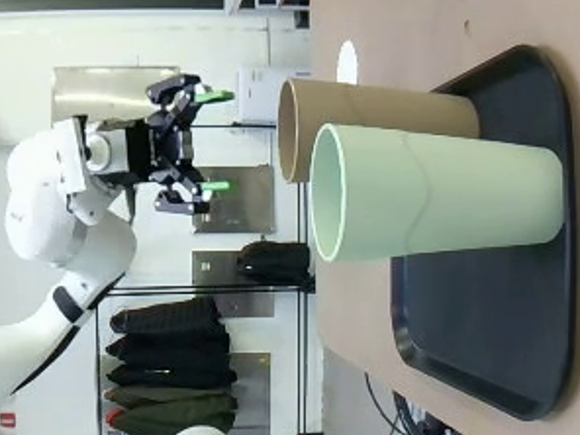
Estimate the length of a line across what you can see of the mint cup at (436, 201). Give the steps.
Physical size ≈ 7.1 cm
Edge pixels: (436, 136), (436, 251)
Size in pixels = 251 − 136 = 115 px
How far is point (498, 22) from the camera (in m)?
0.492
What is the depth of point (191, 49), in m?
4.434
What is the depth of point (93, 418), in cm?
431.1
